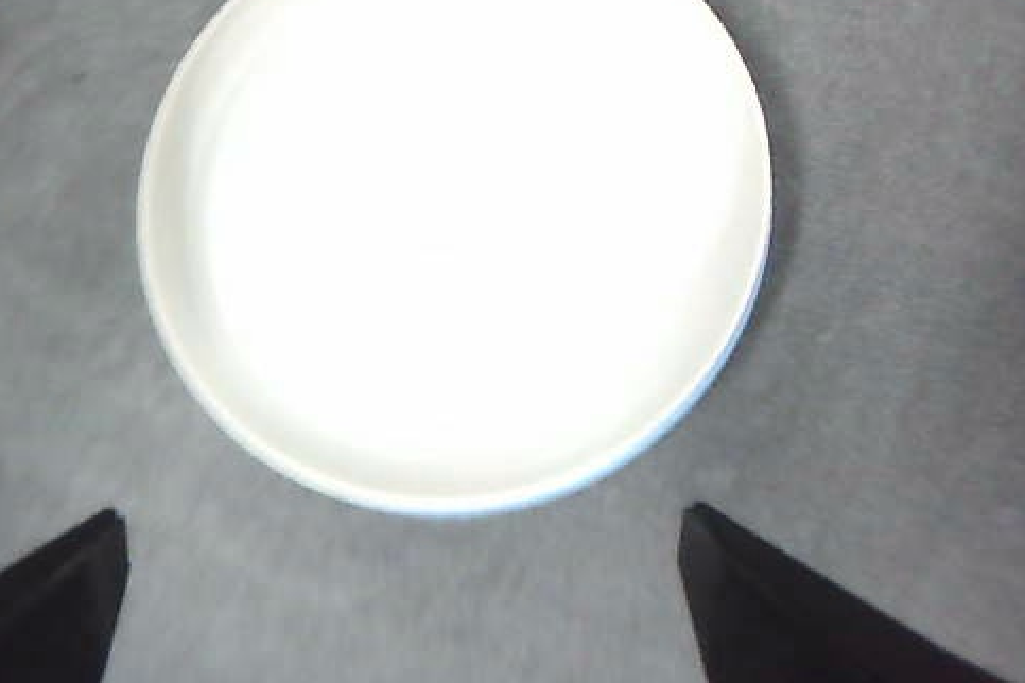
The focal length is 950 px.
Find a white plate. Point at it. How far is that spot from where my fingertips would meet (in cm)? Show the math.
Where the fingertips would meet: at (410, 538), depth ≈ 12.3 cm
White plate: at (455, 206), depth ≈ 33.4 cm
Forward = object depth − fingertip depth = 33.4 − 12.3 = 21.1 cm
Right of the fingertips ≈ 1.7 cm
Down from the fingertips ≈ -6.5 cm
Total distance = √(forward² + right² + down²) = √(21.1² + 1.7² + (-6.5)²) = 22.1 cm
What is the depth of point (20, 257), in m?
0.369
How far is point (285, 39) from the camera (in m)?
0.356
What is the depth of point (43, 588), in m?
0.099
